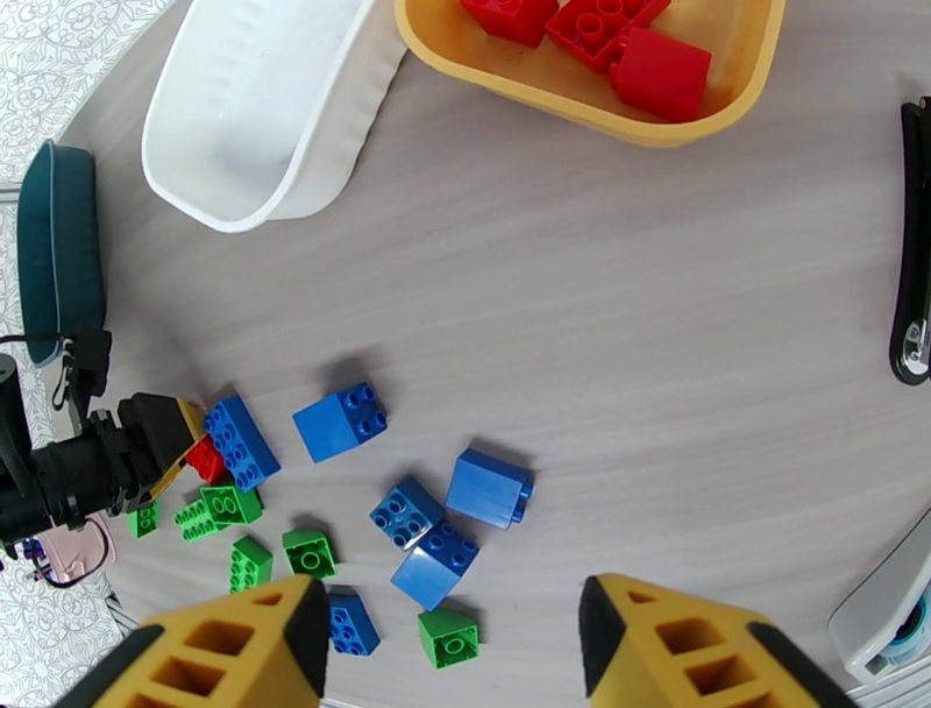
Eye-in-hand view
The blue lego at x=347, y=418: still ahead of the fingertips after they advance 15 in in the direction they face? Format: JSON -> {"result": false}
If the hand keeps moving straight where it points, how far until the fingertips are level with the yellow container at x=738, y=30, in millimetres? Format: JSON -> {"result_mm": 171}
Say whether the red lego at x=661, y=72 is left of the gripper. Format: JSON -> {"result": false}
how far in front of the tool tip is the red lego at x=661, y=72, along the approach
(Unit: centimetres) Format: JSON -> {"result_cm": 14.7}
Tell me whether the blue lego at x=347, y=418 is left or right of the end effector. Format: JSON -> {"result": "left"}
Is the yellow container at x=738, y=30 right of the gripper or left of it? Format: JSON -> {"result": "right"}
